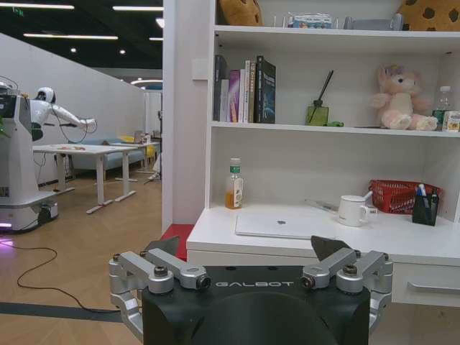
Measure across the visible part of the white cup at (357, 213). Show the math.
True span ≈ 10.4 cm
Edges: (357, 196), (357, 226)
Span in pixels = 226 − 196 = 30 px
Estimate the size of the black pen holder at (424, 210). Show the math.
True span ≈ 10.7 cm
Edges: (423, 223), (427, 195)
Span in pixels = √((427 − 423)² + (223 − 195)²) = 28 px
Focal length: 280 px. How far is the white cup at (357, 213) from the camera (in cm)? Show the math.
Depth = focal length × true span / span in pixels = 280 × 10.4 / 30 = 97.1 cm
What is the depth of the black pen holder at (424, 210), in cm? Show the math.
Depth = focal length × true span / span in pixels = 280 × 10.7 / 28 = 107.0 cm
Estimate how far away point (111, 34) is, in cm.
594.8
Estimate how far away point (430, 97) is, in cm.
122.8
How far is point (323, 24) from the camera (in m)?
1.048
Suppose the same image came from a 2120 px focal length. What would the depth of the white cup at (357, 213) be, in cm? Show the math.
Depth = focal length × true span / span in pixels = 2120 × 10.4 / 30 = 734.9 cm
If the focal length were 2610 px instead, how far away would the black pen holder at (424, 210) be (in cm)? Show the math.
Depth = focal length × true span / span in pixels = 2610 × 10.7 / 28 = 997.4 cm
